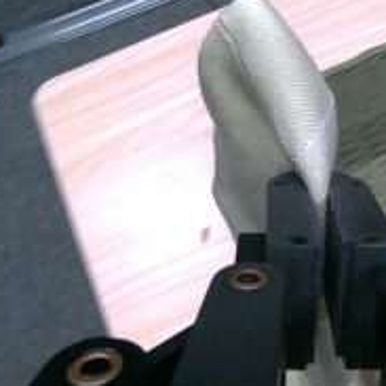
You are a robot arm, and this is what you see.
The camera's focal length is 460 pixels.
[request] what is distance of the sock at 273,116 to the camera
Options: 11 centimeters | 4 centimeters | 7 centimeters
[reply] 11 centimeters
[request] the surface at 47,327 vs the surface at 188,89, which is further away
Options: the surface at 188,89 | the surface at 47,327
[reply] the surface at 47,327
[request] Could you check which is nearer to the camera, the surface at 174,347 or the surface at 127,216?
Options: the surface at 174,347 | the surface at 127,216
[reply] the surface at 174,347
